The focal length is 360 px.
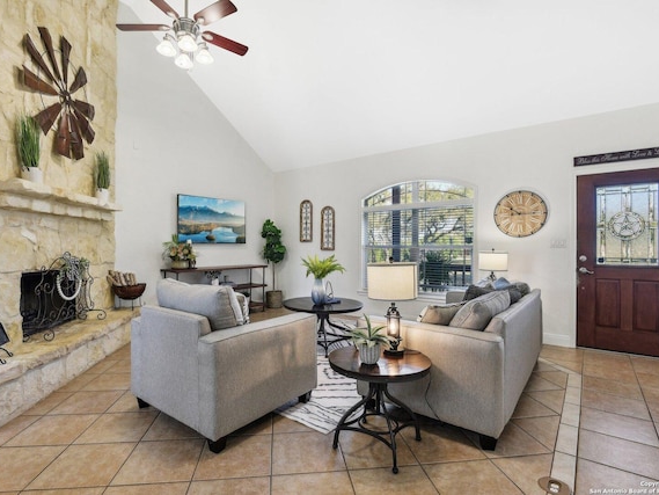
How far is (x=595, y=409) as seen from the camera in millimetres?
2662

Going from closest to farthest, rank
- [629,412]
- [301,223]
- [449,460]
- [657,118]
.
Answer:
[449,460] < [629,412] < [657,118] < [301,223]

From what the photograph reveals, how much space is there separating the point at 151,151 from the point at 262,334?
13.1 feet

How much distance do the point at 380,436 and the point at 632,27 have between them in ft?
13.3

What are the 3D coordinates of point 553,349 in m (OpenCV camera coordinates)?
(2.60, 1.19, 4.23)

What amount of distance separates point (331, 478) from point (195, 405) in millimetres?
870

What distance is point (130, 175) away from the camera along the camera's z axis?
4743 mm

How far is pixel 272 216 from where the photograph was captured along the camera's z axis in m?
7.01

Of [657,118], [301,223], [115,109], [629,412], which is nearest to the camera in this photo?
[629,412]

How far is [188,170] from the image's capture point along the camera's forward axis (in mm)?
5494

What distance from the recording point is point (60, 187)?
3.54 m

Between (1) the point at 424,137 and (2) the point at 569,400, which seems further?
(1) the point at 424,137

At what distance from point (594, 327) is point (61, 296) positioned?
5727 millimetres

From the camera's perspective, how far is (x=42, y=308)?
133 inches

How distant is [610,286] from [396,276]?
3.36 m

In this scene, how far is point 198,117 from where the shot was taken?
5.65 metres

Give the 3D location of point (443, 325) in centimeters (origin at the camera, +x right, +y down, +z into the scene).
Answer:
(76, 52, 241)

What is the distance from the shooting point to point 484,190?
4.82 meters

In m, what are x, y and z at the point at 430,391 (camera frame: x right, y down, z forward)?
(0.64, 0.91, 2.28)

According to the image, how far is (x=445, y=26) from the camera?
144 inches

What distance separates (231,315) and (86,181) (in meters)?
3.06

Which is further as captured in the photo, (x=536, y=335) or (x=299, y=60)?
(x=299, y=60)

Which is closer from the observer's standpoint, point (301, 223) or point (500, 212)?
point (500, 212)
